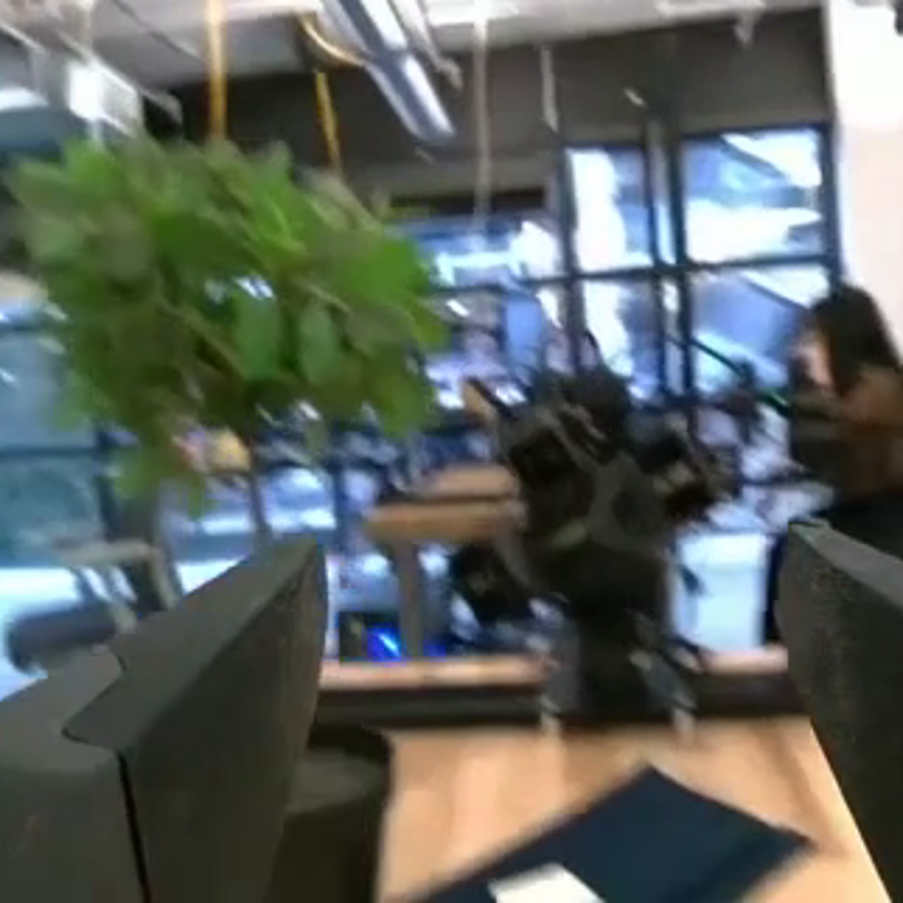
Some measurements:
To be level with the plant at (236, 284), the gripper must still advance 31 centimeters.
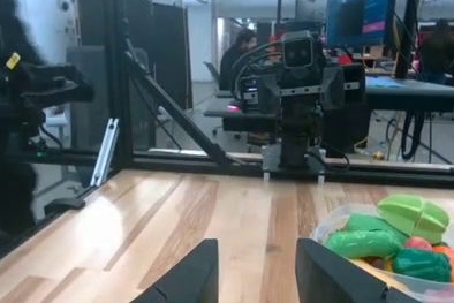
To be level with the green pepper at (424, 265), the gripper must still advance 22 centimeters.
